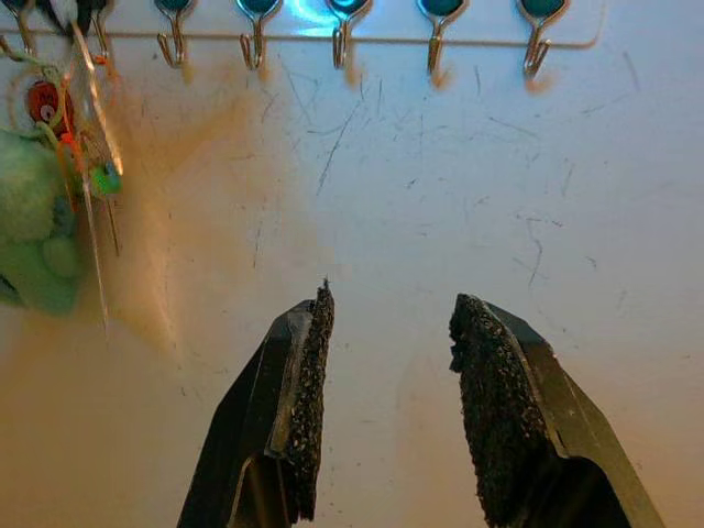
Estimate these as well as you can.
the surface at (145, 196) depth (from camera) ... 21.4 centimetres
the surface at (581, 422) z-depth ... 6.9 centimetres
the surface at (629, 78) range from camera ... 19.0 centimetres
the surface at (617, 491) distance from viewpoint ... 6.1 centimetres
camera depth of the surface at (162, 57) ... 20.5 centimetres
